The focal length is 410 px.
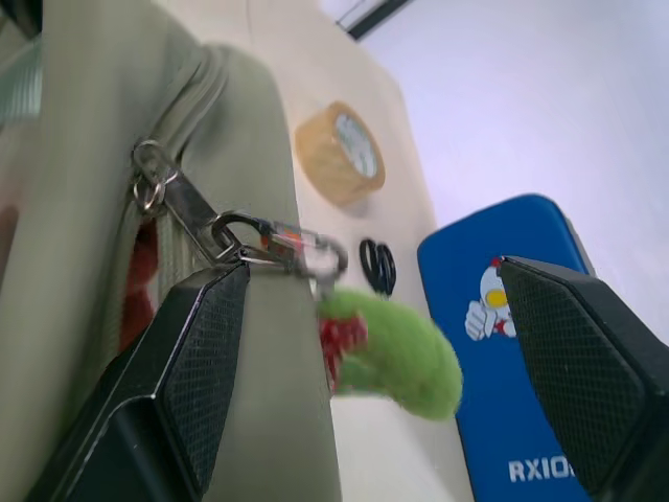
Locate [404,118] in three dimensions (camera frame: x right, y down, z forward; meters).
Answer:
(0.123, -0.218, 0.689)

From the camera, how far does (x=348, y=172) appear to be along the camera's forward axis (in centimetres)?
40.0

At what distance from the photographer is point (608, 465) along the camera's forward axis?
63 mm

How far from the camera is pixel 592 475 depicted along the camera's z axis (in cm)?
6.6

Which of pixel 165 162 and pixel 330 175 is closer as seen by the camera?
pixel 165 162

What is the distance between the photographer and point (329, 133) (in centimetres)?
39.1

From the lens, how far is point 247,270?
100 millimetres

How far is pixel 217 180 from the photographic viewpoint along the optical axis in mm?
113

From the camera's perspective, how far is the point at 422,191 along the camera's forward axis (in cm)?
63.6

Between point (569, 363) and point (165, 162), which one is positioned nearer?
point (569, 363)

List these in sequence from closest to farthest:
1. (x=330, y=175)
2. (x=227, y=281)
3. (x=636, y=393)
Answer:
(x=636, y=393), (x=227, y=281), (x=330, y=175)

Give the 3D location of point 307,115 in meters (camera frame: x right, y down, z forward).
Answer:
(-0.024, -0.144, 0.446)

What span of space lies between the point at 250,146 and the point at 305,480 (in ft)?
0.309

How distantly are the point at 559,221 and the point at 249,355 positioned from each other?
436 mm

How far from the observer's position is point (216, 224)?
0.328 feet

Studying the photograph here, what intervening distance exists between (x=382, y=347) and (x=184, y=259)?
0.203ft

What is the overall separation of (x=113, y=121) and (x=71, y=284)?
37 millimetres
